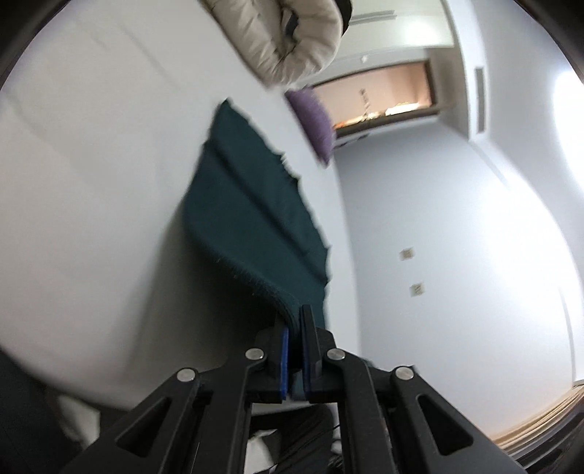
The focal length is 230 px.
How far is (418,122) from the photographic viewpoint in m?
2.42

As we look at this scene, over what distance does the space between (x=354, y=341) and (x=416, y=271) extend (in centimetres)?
108.2

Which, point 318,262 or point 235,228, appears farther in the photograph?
point 318,262

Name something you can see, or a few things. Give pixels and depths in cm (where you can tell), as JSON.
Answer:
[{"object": "white bed", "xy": [91, 182]}, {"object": "beige padded garment", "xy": [292, 40]}, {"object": "teal cloth", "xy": [252, 204], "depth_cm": 35.8}]

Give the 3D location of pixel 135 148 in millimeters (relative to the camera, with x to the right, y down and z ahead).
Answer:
(-161, -105, 170)

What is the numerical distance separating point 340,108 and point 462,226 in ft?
8.18

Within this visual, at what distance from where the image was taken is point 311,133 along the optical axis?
0.94m

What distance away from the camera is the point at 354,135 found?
9.466ft

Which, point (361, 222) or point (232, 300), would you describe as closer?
point (232, 300)

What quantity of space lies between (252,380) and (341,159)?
3.15 metres

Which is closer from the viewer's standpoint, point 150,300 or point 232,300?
point 150,300

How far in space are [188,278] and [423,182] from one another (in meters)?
2.42

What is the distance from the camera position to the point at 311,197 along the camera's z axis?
0.76 meters

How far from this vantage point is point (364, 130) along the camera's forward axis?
259.2 centimetres

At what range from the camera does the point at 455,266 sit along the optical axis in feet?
4.69

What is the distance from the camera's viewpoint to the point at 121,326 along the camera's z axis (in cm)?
13.1

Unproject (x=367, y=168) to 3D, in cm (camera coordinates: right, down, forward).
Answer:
(92.5, -100.1, 249.3)

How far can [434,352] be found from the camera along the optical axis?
1224 millimetres
